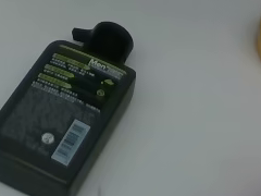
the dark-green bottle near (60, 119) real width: 0.065 m.
